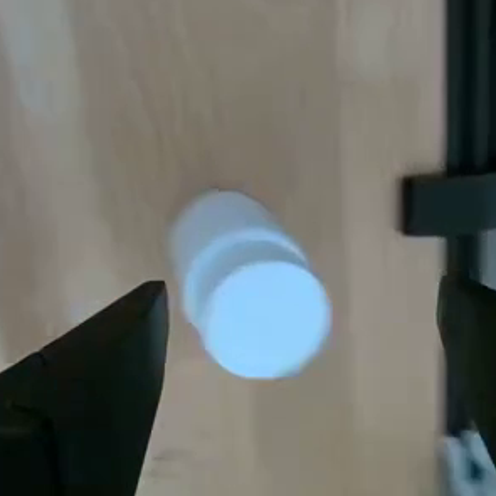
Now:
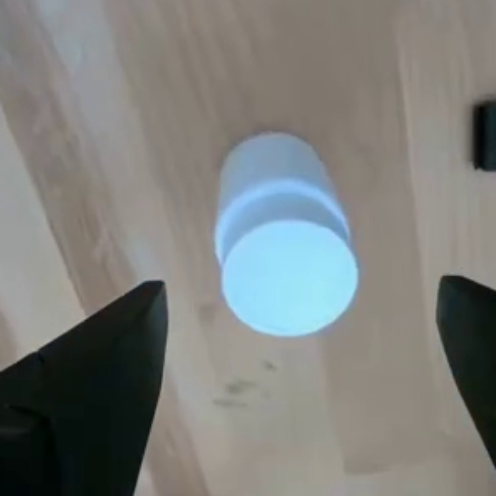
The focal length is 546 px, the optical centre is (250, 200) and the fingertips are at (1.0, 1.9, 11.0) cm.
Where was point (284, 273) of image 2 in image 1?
[262, 314]
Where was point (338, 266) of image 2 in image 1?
[311, 308]
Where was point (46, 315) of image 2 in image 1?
out of view
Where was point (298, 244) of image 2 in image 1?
[277, 286]
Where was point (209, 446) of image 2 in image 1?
out of view
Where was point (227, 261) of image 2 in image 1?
[210, 305]
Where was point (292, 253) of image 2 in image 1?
[271, 296]
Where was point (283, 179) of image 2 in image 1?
[250, 228]
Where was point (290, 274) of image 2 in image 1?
[267, 316]
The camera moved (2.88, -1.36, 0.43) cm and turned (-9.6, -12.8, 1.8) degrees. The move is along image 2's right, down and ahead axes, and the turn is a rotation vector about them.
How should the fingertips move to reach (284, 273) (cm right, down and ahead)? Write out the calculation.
Same point in image 1: (262, 314)
Lens distortion: small
Without the rotation = (262, 314) rotated by (9.6, 12.8, -1.8) degrees = (388, 220)
Disparity in x = 388 − 284 = 104 px
Pixels from centre = 388 − 250 = 138 px
Depth = (focal length × move right − pixels from centre × move ahead) ÷ disparity = (546 × 2.88 − 138 × 0.43) ÷ 104 = (1572.48 − 59.34) ÷ 104 = 1513.14 ÷ 104 = 14.5 cm
Right of the camera = (x − centre x) × depth ÷ focal length = (284 − 250) × 14.5 ÷ 546 = 0.9 cm
Down from the camera = (y − centre y) × depth ÷ focal length = (273 − 200) × 14.5 ÷ 546 = 1.9 cm
From the fingertips = (right, down, depth) − fingertips = (0.9, 1.9, 14.5) − (1.0, 1.9, 11.0) = (-0.1, 0.0, 3.5) cm
Between the fingers? no
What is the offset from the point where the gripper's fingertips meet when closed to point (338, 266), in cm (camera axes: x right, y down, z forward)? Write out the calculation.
Same point in image 1: (311, 308)
Lens distortion: small
Without the rotation = (311, 308) rotated by (9.6, 12.8, -1.8) degrees = (440, 214)
Disparity in x = 440 − 338 = 102 px
Pixels from centre = 440 − 250 = 190 px
Depth = (focal length × move right − pixels from centre × move ahead) ÷ disparity = (546 × 2.88 − 190 × 0.43) ÷ 102 = (1572.48 − 81.7) ÷ 102 = 1490.78 ÷ 102 = 14.6 cm
Right of the camera = (x − centre x) × depth ÷ focal length = (338 − 250) × 14.6 ÷ 546 = 2.4 cm
Down from the camera = (y − centre y) × depth ÷ focal length = (266 − 200) × 14.6 ÷ 546 = 1.8 cm
From the fingertips = (right, down, depth) − fingertips = (2.4, 1.8, 14.6) − (1.0, 1.9, 11.0) = (1.4, -0.1, 3.6) cm
Between the fingers? no
